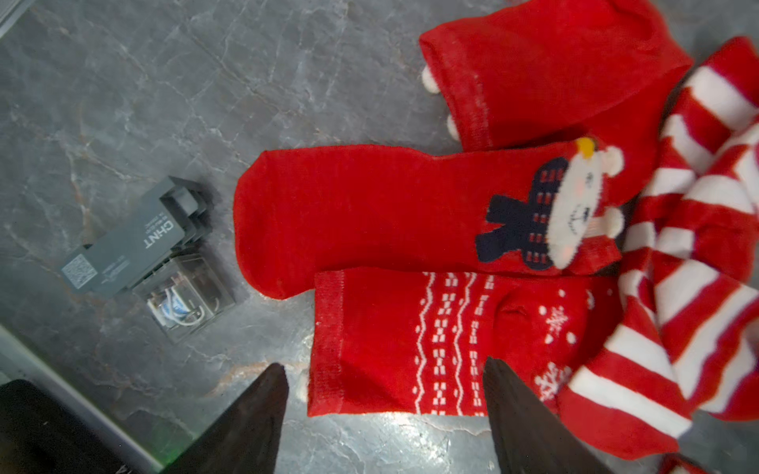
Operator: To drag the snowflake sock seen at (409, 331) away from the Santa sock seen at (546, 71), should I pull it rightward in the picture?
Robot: no
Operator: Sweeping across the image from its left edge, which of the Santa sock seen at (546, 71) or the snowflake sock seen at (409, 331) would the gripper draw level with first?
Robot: the snowflake sock
